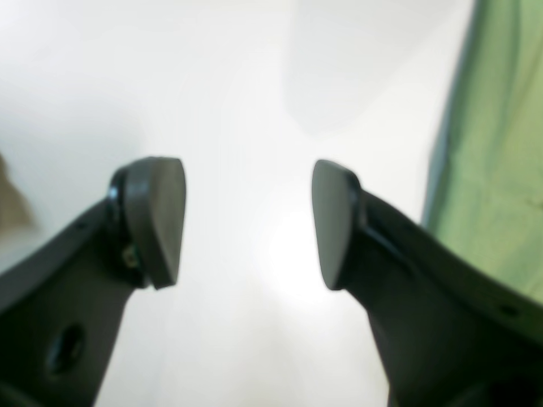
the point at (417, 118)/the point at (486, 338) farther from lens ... The point at (417, 118).
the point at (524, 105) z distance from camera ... 12.1 in.
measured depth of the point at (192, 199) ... 7.8 in.
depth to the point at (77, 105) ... 6.9 in.
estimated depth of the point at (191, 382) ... 7.8 in.
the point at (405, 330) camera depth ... 2.8 in.
